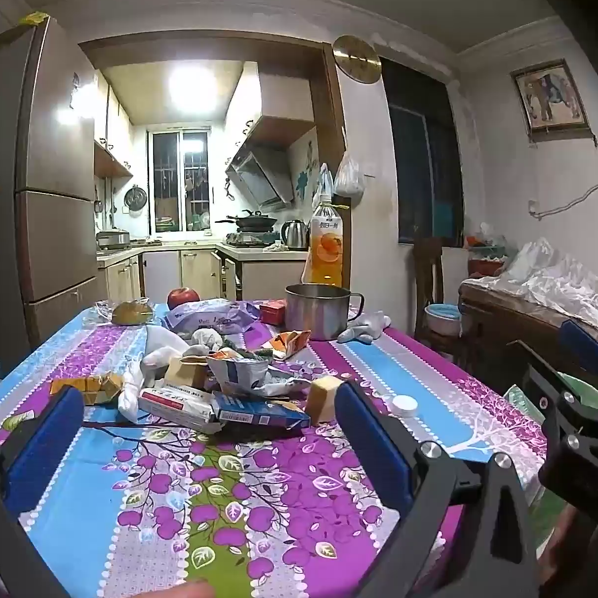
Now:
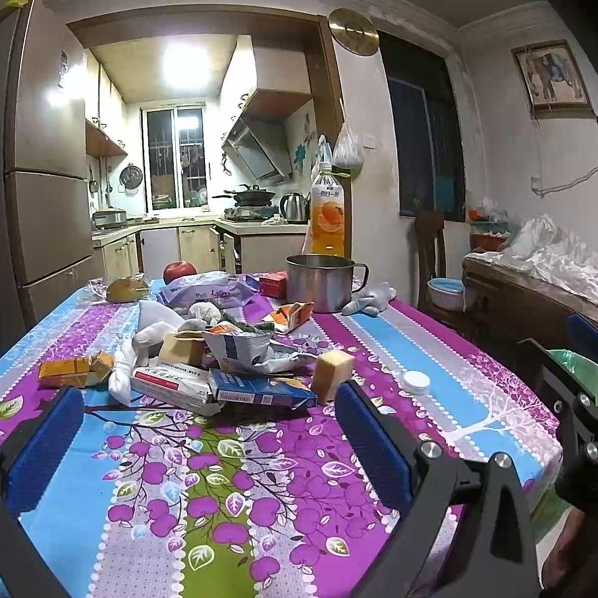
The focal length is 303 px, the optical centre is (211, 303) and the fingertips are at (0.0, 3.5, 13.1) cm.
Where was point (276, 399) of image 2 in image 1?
[273, 420]
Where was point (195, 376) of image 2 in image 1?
[198, 397]
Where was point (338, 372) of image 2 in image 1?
[330, 396]
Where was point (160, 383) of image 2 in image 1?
[166, 403]
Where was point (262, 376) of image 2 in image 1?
[260, 398]
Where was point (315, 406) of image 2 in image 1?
[308, 427]
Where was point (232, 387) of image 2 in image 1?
[233, 408]
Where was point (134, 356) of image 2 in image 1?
[142, 377]
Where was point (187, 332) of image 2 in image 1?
[192, 357]
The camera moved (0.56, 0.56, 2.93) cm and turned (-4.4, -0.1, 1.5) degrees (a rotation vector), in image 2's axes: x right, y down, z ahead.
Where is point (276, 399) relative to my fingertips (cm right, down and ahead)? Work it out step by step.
Match in image 1: (273, 420)
Lens distortion: small
Corrected for the turn = (273, 420) rotated by (4.4, 0.1, -1.5) degrees = (275, 392)
Shift in y = 392 - 399 = -7 px, too small to triangulate
Depth: about 26.6 cm
Right of the camera: about 6.1 cm
Down from the camera: about 8.9 cm
Offset = (right, down, depth) - fingertips = (6.1, 8.9, 26.6) - (0.0, 3.5, 13.1) = (6.1, 5.4, 13.5) cm
Between the fingers? no
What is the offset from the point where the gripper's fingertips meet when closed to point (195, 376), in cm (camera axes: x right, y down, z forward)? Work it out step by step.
Match in image 1: (198, 397)
Lens distortion: small
Corrected for the turn = (198, 397) rotated by (4.4, 0.1, -1.5) degrees = (201, 372)
Shift in x = 201 - 195 = 6 px, too small to triangulate
Depth: about 32.0 cm
Right of the camera = (x - centre x) * depth / focal length = (195 - 211) * 32.0 / 303 = -1.7 cm
Down from the camera = (y - centre y) * depth / focal length = (376 - 303) * 32.0 / 303 = 7.7 cm
Offset = (right, down, depth) - fingertips = (-1.7, 7.7, 32.0) - (0.0, 3.5, 13.1) = (-1.7, 4.2, 18.9) cm
Between the fingers? no
